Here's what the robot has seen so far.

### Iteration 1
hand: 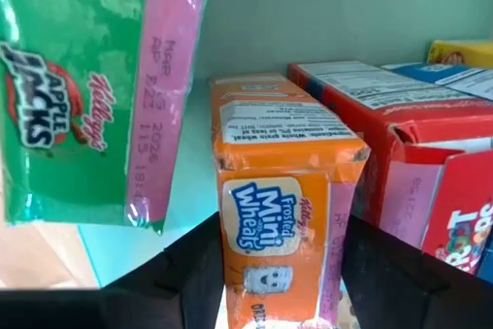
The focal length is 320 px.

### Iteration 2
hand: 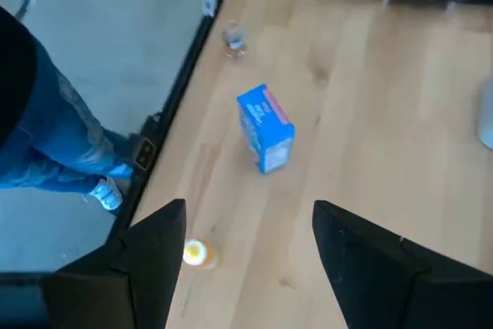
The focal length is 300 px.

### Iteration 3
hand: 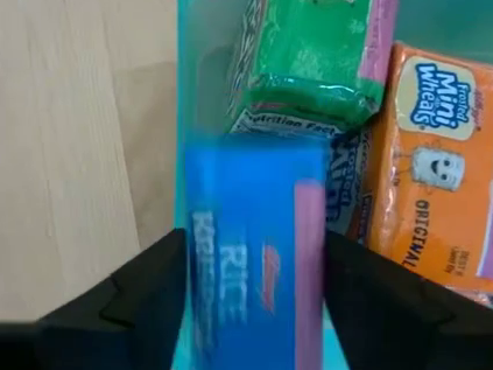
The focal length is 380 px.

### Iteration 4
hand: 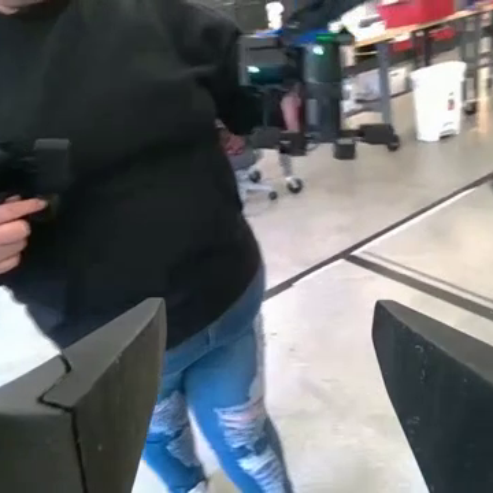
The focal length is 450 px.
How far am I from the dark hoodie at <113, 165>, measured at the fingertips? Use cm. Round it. 44 centimetres
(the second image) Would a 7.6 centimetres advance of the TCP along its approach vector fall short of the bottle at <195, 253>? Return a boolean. true
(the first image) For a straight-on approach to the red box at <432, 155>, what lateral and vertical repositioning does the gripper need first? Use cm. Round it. right: 4 centimetres, up: 3 centimetres
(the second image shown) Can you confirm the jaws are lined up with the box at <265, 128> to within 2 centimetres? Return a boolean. false
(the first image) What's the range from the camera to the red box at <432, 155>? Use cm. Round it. 8 centimetres
